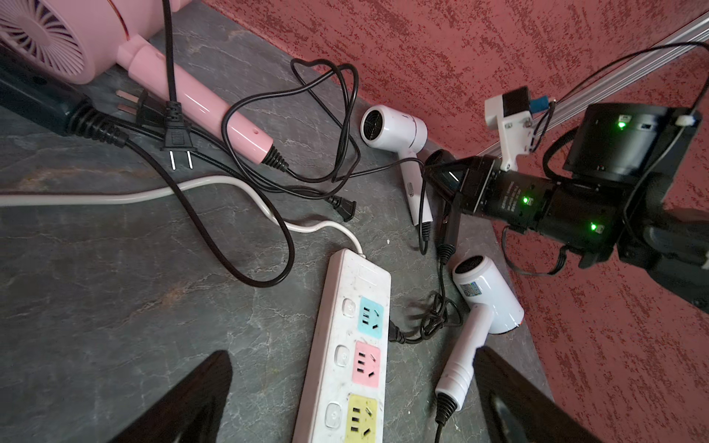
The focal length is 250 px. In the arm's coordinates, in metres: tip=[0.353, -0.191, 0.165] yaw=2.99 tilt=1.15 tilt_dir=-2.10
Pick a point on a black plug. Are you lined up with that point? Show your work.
Black plug: pixel (345, 206)
Where the gripper would land, going straight down: (230, 372)
Offset right in the picture ≈ 0.098 m
Offset up in the picture ≈ 0.179 m
Picture right, in the arm's axes = (cos(yaw), sin(yaw)) = (cos(2.99), sin(2.99)) = (-0.989, 0.151)
Picture up, in the arm's axes = (-sin(yaw), cos(yaw)) = (-0.151, -0.989)
Move = offset right × picture right + offset up × picture up = 0.098 × (-0.989, 0.151) + 0.179 × (-0.151, -0.989) = (-0.124, -0.162) m
New position = tip + move = (0.353, -0.191) + (-0.124, -0.162) = (0.229, -0.353) m
Length of the move = √((-0.124)² + (-0.162)²) = 0.204 m
Lined up (within 0.02 m)? 0.204 ≥ 0.02, so no
